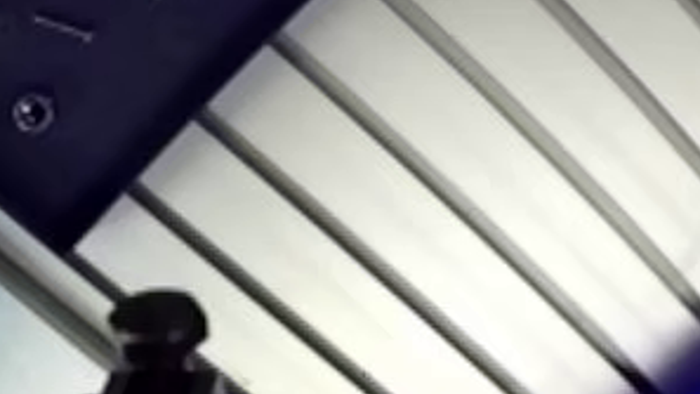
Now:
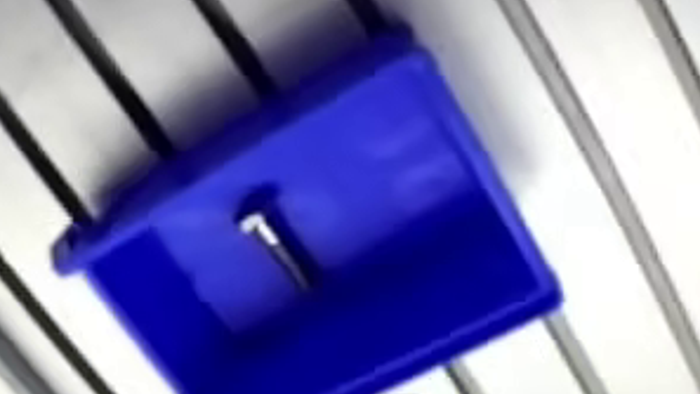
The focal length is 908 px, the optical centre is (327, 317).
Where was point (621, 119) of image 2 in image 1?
out of view
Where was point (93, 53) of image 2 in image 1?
out of view
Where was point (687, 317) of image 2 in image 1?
out of view
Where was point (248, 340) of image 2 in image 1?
out of view
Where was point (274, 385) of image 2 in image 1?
out of view
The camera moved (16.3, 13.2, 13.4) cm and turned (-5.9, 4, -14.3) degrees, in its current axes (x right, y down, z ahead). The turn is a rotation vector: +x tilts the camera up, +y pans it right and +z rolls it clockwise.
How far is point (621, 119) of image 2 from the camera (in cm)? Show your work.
In image 1: out of view, so can't triangulate
Depth by eye: about 34.5 cm
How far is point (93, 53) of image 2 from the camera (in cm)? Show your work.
In image 1: out of view, so can't triangulate
Depth by eye: about 35.3 cm
